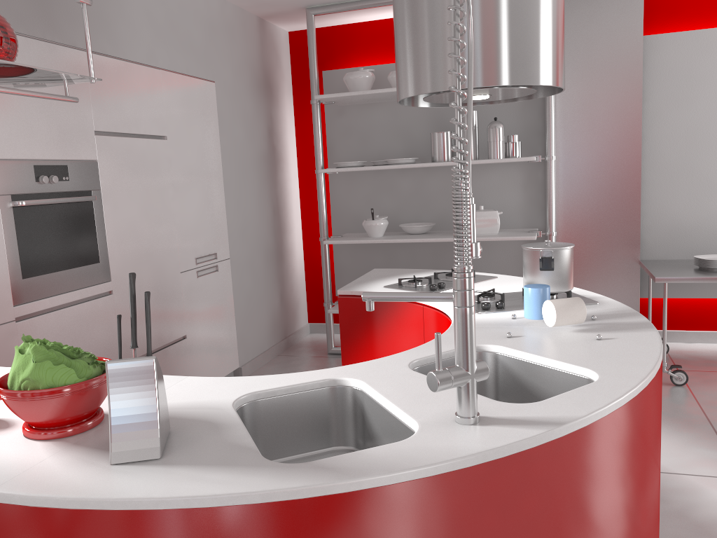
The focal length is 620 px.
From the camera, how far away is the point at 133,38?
10.8 ft

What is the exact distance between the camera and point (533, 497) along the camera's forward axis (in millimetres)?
1157

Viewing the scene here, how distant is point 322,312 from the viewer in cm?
553

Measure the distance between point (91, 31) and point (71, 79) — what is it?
1.83m

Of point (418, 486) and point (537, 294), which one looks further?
point (537, 294)

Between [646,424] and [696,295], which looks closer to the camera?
[646,424]

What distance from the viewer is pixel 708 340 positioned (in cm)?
462

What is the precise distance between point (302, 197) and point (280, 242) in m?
0.58

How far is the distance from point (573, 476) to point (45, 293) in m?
2.34

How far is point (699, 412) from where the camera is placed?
3.38 m

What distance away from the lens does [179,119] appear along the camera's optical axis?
368 cm

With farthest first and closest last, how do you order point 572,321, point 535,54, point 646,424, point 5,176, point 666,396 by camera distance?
point 666,396 → point 5,176 → point 535,54 → point 572,321 → point 646,424

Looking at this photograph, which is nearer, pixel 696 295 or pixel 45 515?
pixel 45 515

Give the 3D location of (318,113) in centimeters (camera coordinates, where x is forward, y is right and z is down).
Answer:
(459, -30, -115)

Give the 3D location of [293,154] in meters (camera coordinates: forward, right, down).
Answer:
(5.30, -0.55, -0.98)

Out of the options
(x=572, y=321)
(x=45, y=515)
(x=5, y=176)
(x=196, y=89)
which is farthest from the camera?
(x=196, y=89)

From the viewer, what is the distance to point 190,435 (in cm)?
124

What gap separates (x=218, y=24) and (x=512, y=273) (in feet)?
8.94

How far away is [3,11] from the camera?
8.23ft

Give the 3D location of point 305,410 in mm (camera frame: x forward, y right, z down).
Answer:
(1521, -130, 347)

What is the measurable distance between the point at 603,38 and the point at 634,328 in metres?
3.03

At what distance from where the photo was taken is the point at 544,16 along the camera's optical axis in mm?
2150

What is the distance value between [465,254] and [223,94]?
3397mm
